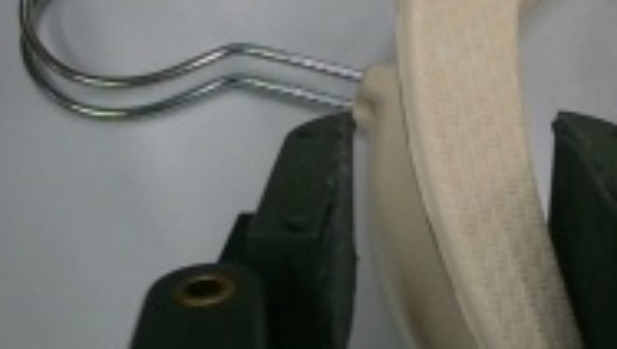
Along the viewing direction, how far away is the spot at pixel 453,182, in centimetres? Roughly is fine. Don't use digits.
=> Eight centimetres.
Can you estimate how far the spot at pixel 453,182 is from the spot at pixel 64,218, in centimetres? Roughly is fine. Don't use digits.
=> Nine centimetres.
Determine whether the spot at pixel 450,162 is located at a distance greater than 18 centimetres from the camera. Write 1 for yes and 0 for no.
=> 0
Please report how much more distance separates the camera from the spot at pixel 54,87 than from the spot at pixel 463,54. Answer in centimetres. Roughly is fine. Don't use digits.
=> Seven centimetres.
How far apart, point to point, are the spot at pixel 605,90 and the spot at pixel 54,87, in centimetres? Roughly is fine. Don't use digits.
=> Twelve centimetres.
